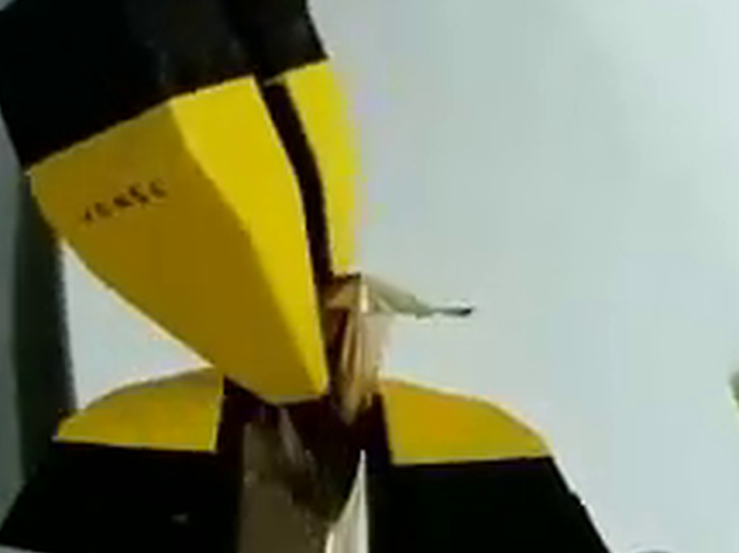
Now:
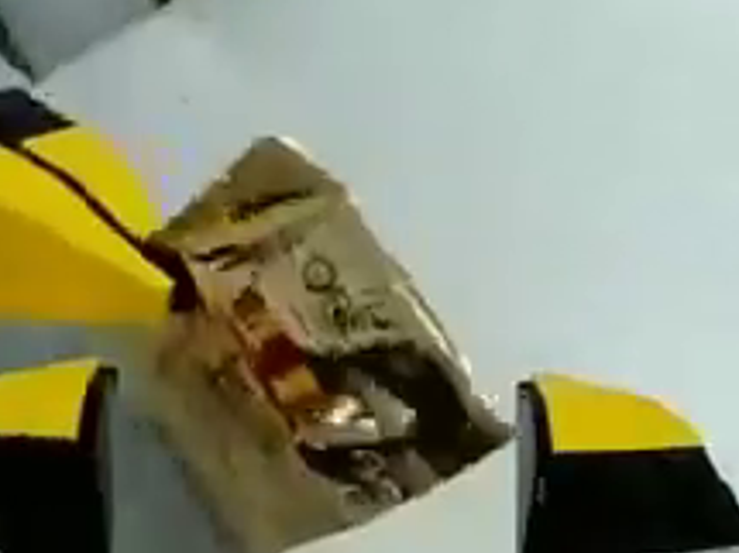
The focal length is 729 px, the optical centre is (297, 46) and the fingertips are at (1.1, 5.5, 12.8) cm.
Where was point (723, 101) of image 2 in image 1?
[661, 301]
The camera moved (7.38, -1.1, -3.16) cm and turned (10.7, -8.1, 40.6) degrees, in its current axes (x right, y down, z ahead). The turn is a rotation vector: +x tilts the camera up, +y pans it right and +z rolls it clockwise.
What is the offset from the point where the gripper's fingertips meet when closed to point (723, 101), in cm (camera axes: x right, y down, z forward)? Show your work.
Same point in image 1: (661, 301)
Lens distortion: too large to triangulate
Depth ≈ 28.8 cm
Right of the camera ≈ 19.2 cm
Down from the camera ≈ 2.5 cm
Offset = (right, down, depth) − fingertips = (19.2, 2.5, 28.8) − (1.1, 5.5, 12.8) = (18.1, -3.0, 16.0) cm
If I closed now, would that point be between the fingertips? no
